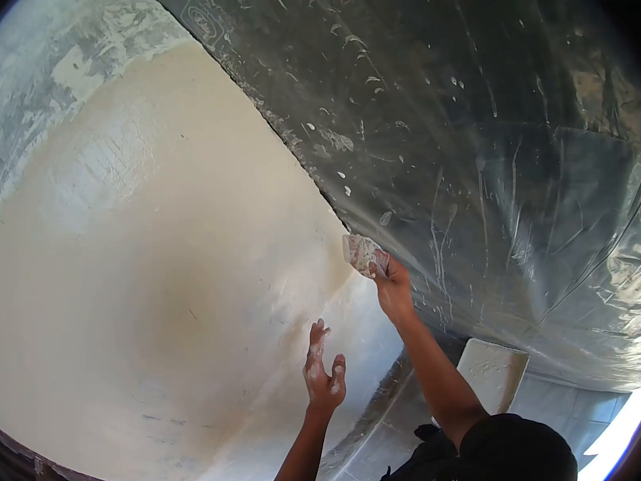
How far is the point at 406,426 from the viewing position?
3.402ft

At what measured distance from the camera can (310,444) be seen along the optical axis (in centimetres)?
32.7

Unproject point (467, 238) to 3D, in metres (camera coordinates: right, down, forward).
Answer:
(0.255, -0.005, 0.371)

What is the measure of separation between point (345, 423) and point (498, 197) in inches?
38.38

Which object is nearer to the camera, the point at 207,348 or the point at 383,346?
the point at 207,348

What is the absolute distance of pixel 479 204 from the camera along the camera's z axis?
293 millimetres

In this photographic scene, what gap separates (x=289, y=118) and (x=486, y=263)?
17.07 inches

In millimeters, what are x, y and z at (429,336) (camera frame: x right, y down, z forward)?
(183, 157, 358)

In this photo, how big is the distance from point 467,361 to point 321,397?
69.7 cm

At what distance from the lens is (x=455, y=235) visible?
38.5 cm

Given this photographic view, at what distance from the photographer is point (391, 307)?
1.233ft

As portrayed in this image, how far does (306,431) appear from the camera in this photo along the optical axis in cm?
33.7

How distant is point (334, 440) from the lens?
0.773 metres

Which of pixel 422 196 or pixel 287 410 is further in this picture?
pixel 287 410

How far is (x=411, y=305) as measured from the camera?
382 mm

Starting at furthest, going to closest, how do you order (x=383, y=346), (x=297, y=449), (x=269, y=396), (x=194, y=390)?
(x=383, y=346), (x=269, y=396), (x=194, y=390), (x=297, y=449)

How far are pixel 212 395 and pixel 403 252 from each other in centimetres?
50.4

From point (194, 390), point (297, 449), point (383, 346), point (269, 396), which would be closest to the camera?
point (297, 449)

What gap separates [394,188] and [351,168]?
77 mm

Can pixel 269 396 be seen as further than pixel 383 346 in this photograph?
No

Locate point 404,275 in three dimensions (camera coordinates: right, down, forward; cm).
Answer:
(14.0, 5.8, 39.2)

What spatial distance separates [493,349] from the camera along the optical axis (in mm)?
701

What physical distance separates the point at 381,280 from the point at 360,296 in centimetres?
26.6
